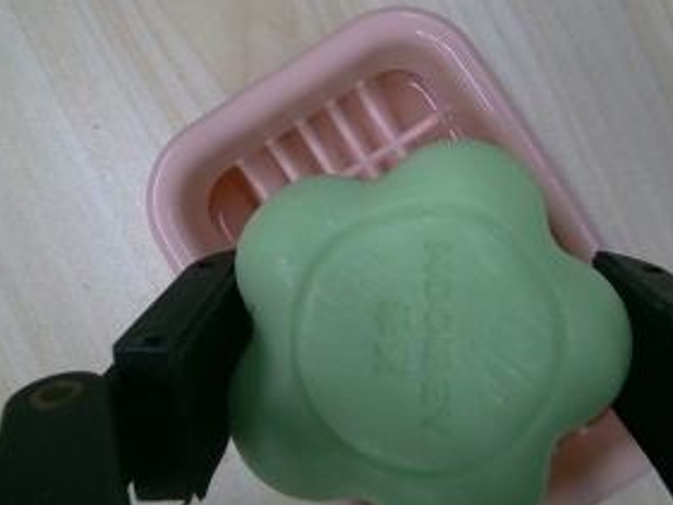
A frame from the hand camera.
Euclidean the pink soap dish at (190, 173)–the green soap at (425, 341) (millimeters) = 74
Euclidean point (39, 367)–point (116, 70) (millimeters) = 90
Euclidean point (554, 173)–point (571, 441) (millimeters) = 65
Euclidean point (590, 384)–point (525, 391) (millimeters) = 10
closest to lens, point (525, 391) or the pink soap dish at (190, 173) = point (525, 391)
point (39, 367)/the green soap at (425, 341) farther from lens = point (39, 367)
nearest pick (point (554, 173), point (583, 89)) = point (554, 173)
